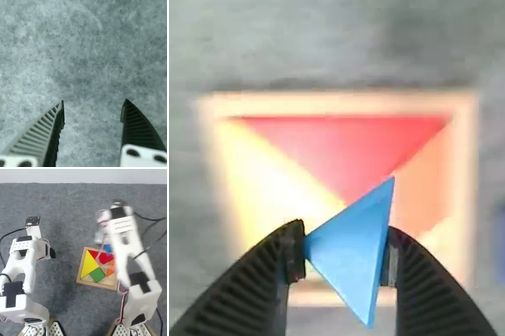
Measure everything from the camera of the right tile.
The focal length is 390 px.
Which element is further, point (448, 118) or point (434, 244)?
point (434, 244)

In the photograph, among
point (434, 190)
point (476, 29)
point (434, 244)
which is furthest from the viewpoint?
point (434, 244)

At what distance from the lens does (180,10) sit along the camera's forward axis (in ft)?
0.57

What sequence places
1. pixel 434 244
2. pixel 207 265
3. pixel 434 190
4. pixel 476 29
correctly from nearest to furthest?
pixel 476 29, pixel 434 190, pixel 434 244, pixel 207 265

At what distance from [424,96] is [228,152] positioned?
0.10 m

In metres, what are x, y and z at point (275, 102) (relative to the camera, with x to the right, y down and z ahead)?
(-0.027, -0.029, 0.179)

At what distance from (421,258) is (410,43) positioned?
100mm

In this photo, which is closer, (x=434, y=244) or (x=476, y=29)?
(x=476, y=29)

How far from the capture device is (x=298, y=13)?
16.9cm

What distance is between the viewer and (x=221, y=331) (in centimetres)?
8.4

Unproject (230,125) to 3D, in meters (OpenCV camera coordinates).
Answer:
(-0.049, -0.020, 0.186)

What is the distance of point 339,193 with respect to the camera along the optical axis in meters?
0.19

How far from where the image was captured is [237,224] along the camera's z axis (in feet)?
0.69

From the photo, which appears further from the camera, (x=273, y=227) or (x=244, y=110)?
(x=273, y=227)

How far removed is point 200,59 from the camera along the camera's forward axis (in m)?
0.18

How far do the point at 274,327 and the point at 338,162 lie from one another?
0.11 metres

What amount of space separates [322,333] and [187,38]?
18.1 centimetres

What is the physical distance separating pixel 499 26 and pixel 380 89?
0.06 m

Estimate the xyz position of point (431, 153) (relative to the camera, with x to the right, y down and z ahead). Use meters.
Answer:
(0.044, -0.007, 0.181)

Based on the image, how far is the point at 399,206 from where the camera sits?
7.60 inches

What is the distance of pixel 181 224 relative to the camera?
0.720 ft

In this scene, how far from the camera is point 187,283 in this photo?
236mm

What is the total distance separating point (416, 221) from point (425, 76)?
0.233ft
